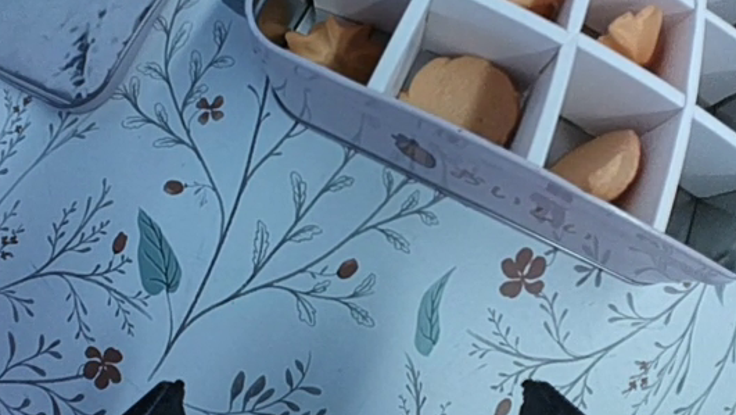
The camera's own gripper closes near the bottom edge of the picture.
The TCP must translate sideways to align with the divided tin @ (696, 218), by 14 cm right.
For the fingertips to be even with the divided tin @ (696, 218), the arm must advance 7 cm.
